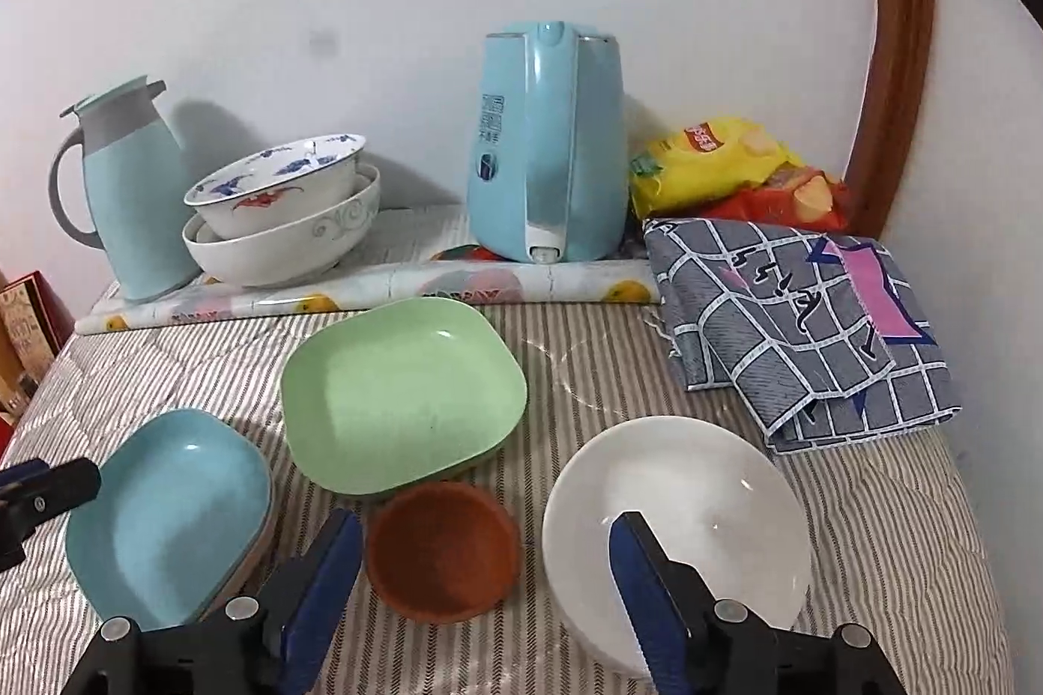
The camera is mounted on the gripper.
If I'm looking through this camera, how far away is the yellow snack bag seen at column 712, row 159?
0.347 metres
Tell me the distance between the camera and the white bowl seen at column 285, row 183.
0.297 metres
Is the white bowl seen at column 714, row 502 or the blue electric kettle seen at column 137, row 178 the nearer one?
the white bowl
